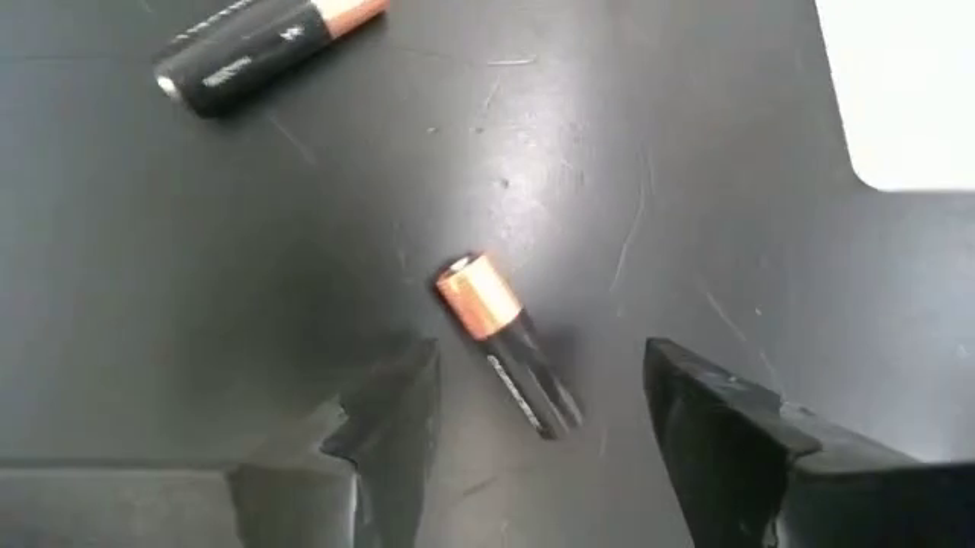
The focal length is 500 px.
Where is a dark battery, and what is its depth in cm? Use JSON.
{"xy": [473, 286], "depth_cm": 12.0}
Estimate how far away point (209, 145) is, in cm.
11.3
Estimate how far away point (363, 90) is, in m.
0.120
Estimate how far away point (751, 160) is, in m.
0.143
